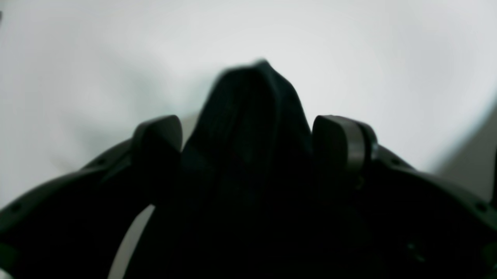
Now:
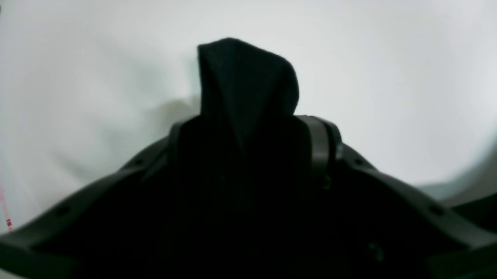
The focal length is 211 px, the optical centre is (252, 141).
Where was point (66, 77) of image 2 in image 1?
[53, 94]
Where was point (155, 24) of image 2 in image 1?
[138, 52]
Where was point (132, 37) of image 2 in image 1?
[116, 62]
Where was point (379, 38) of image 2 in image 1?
[324, 76]
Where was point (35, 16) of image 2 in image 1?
[28, 36]
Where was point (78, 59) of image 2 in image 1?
[66, 78]
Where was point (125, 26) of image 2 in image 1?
[112, 52]
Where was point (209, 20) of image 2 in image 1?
[185, 52]
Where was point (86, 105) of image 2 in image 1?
[70, 120]
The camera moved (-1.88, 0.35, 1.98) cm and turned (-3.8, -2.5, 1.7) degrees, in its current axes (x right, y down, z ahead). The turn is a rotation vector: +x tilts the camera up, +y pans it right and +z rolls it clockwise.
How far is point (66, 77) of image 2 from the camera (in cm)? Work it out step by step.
Same point in image 1: (53, 94)
Lens distortion: small
With the camera's turn undone = (53, 94) rotated by (3.8, 2.5, -1.7) degrees = (65, 87)
Shift in y = 87 - 77 = 10 px
Pixels from centre = 87 - 141 = -54 px
Depth = (focal length * move down - pixels from centre * move ahead) / shift = (211 * 0.35 - (-54) * 1.98) / 10 = (73.85 - (-106.92)) / 10 = 180.77 / 10 = 18.1 cm
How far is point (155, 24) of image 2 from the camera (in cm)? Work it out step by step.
Same point in image 1: (138, 52)
Lens distortion: small
With the camera's turn undone = (138, 52) rotated by (3.8, 2.5, -1.7) degrees = (144, 41)
Shift in y = 41 - 24 = 17 px
Pixels from centre = 41 - 141 = -100 px
Depth = (focal length * move down - pixels from centre * move ahead) / shift = (211 * 0.35 - (-100) * 1.98) / 17 = (73.85 - (-198)) / 17 = 271.85 / 17 = 16.0 cm
